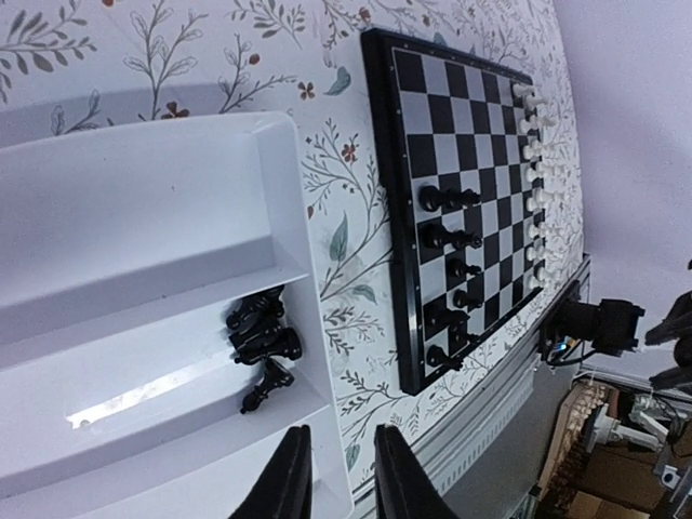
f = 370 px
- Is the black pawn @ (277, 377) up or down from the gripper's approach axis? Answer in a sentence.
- It's down in the gripper's frame.
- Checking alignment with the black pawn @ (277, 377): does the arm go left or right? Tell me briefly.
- Left.
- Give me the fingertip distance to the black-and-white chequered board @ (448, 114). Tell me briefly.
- roughly 258 millimeters
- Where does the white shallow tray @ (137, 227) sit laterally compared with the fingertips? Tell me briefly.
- 98 millimeters to the left, roughly.
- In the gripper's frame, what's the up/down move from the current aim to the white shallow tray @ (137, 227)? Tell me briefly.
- Approximately 31 millimeters up.
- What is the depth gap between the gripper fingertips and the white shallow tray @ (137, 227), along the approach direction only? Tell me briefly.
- Something like 83 millimeters.
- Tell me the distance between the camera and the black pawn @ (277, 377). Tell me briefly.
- Looks like 200 millimeters.
